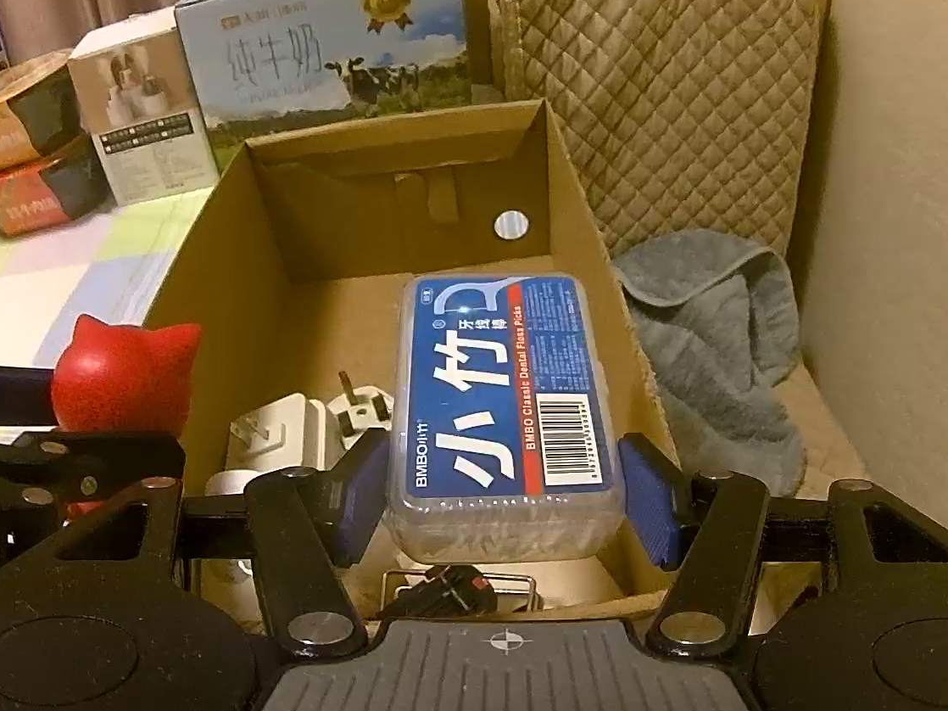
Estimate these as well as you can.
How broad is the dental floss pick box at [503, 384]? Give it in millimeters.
47 millimeters

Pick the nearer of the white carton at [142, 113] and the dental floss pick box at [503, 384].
The dental floss pick box is the nearer one.

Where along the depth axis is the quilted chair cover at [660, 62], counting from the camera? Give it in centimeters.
That's 68.5 centimeters.

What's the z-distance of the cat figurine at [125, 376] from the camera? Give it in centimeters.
Roughly 15.0 centimeters.

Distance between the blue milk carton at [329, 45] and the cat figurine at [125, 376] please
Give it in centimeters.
It's about 46.5 centimeters.

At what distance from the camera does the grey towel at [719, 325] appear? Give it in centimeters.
72.2 centimeters.

